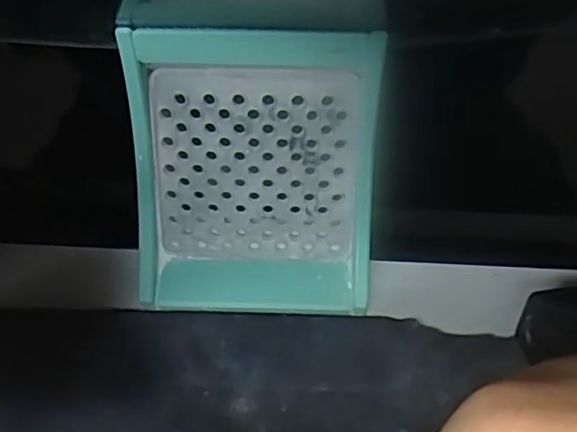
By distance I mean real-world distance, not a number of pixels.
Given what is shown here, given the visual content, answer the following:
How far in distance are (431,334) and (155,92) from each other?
11.7 cm

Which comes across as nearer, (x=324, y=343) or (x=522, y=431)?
(x=522, y=431)

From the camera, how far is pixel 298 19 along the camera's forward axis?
17.7 centimetres

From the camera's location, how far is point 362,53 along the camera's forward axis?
0.166m

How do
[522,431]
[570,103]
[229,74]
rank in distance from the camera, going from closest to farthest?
1. [522,431]
2. [229,74]
3. [570,103]

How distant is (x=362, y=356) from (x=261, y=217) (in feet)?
0.182

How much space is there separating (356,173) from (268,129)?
0.102ft

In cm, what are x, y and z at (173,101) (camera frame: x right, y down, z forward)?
(-3.5, -3.5, 18.3)

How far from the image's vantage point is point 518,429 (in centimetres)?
8.8

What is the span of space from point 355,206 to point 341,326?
4.0 cm

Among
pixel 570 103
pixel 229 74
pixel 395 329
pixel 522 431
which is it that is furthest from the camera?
pixel 570 103

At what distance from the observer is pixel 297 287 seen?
20.3 centimetres

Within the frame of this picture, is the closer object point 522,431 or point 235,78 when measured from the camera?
point 522,431

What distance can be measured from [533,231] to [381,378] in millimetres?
399

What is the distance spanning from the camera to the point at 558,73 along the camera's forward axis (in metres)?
0.525

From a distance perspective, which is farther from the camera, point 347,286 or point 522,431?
point 347,286

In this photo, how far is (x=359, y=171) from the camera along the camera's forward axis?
0.190m

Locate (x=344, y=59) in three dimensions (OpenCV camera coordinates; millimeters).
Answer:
(15, -43, 167)

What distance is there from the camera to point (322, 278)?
20.3 cm

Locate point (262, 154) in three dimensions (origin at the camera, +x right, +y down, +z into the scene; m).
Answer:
(-0.008, -0.019, 0.190)

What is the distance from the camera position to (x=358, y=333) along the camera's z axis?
0.199 m

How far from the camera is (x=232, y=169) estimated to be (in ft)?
0.632
